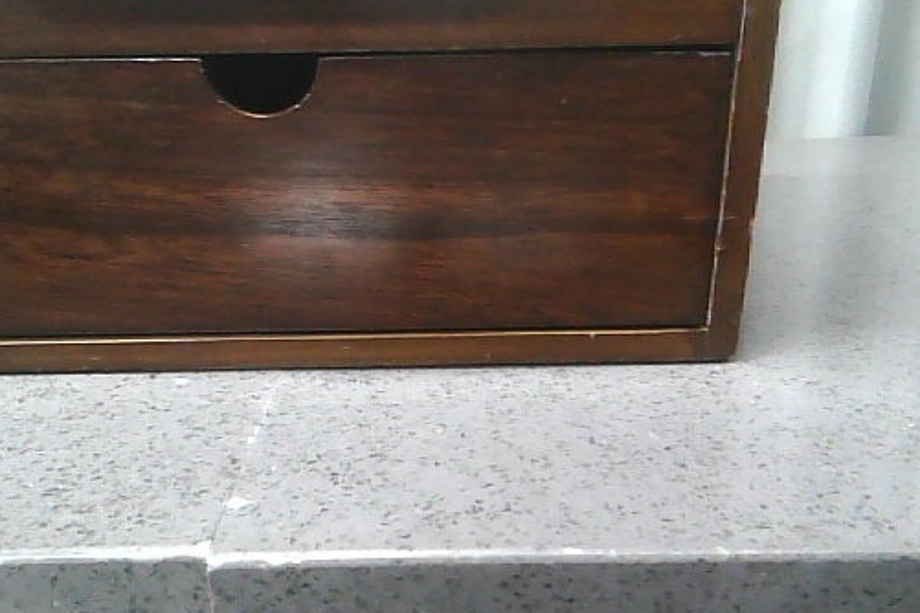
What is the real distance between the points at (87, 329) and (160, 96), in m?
0.09
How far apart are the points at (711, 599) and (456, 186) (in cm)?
16.7
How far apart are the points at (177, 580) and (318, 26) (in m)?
0.18
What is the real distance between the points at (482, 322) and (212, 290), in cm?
10.1
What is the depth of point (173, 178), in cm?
32.0
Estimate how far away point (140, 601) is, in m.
0.24
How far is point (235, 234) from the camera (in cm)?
32.7
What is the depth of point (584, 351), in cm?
34.4
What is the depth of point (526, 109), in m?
0.31
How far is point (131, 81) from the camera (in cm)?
30.9
